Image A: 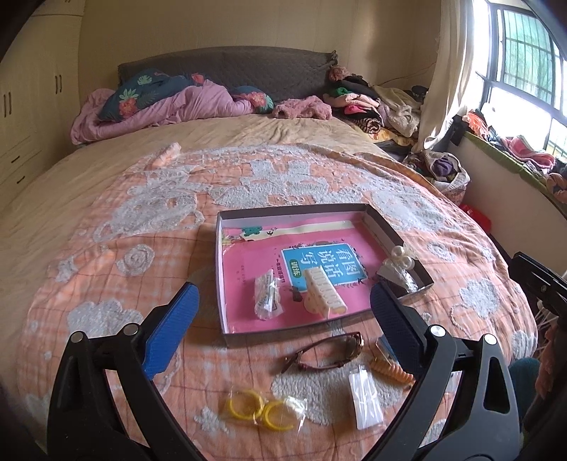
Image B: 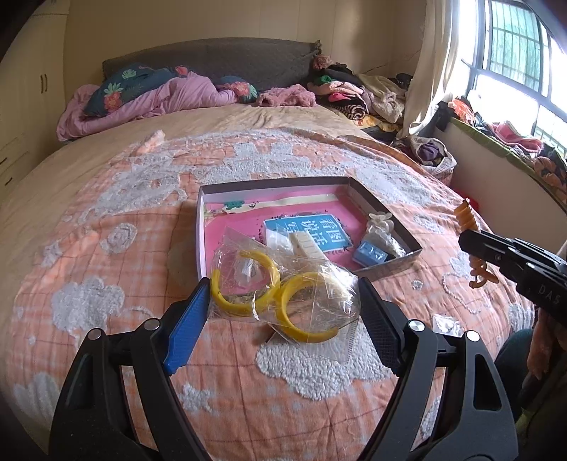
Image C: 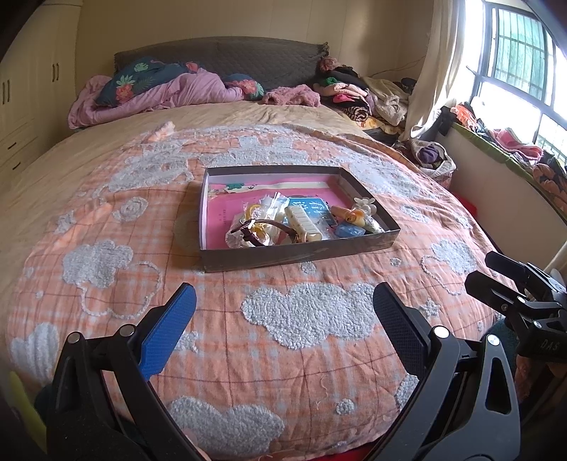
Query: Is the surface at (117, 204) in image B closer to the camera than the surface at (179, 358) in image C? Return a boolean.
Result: False
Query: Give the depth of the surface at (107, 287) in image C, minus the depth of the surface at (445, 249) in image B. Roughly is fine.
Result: -11 centimetres
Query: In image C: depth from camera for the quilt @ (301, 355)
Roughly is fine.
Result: 20 centimetres
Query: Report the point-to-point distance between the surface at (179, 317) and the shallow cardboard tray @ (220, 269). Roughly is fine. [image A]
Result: 21 centimetres
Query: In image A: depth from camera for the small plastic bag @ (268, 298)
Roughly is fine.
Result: 25 centimetres
